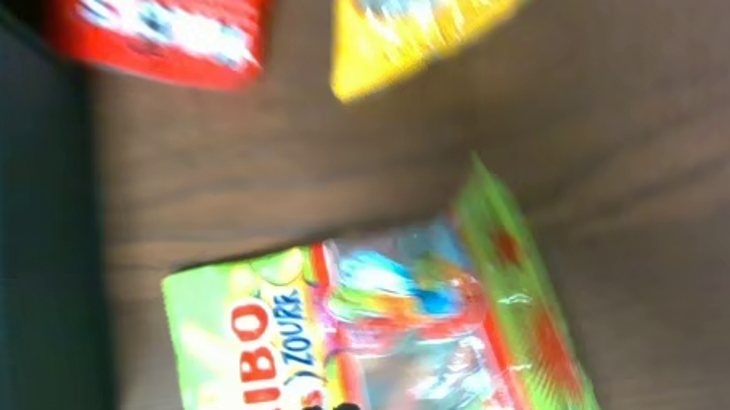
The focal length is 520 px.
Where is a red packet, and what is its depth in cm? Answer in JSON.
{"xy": [163, 23], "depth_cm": 25.9}
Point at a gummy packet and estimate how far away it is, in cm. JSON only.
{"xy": [396, 320], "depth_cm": 22.9}
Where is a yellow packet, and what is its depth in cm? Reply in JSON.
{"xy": [414, 13], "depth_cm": 23.7}
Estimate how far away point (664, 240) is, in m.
0.237
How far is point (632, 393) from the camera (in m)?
0.231
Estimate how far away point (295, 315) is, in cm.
24.1
